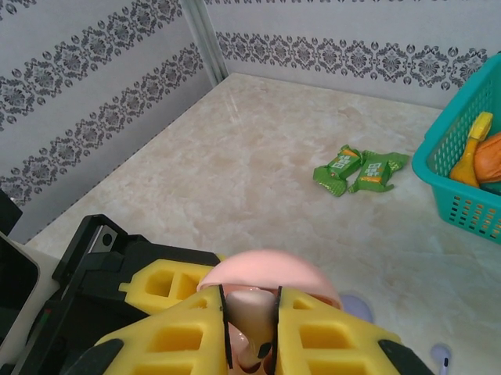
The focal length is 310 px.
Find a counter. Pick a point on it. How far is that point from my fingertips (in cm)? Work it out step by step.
Where the fingertips would meet: pixel (252, 306), depth ≈ 9.3 cm
Counter: pixel (257, 155), depth ≈ 56.6 cm
Ahead = object depth - fingertip depth = 56.6 - 9.3 = 47.3 cm
Right of the fingertips ≈ 1.3 cm
Down from the fingertips ≈ -9.9 cm
Straight-line distance = √(ahead² + right² + down²) = √(47.3² + 1.3² + (-9.9)²) = 48.3 cm
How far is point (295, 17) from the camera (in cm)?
58.3
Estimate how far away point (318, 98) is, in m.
0.63
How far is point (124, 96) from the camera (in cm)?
67.9
